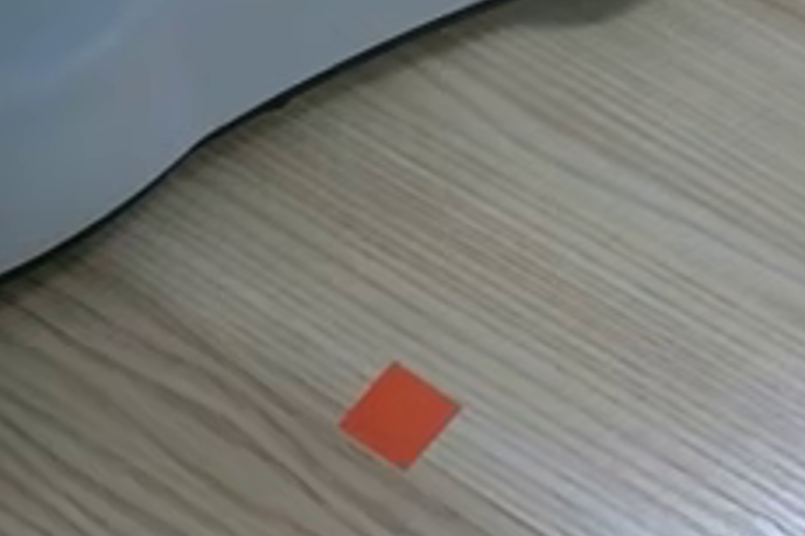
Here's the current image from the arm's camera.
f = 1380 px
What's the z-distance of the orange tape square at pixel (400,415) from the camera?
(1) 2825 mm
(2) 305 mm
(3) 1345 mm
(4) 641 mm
2

